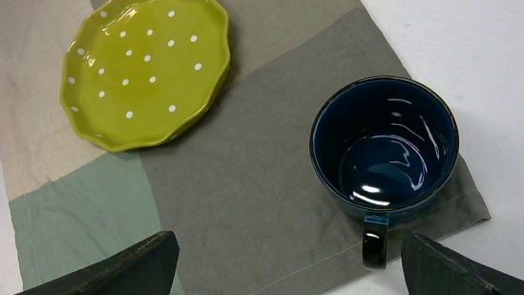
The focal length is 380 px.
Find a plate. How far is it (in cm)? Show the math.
Pixel: (147, 61)
Endpoints: (72, 125), (220, 6)
Apparent size = √((220 − 72)² + (125 − 6)²) = 190 px
Physical size ≈ 19.1 cm
Depth = focal length × physical size / apparent size = 380 × 19.1 / 190 = 38.2 cm
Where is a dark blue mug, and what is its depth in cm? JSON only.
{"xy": [384, 142], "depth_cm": 30.5}
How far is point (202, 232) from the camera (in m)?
0.331
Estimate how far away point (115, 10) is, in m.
0.413
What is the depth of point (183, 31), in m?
0.390
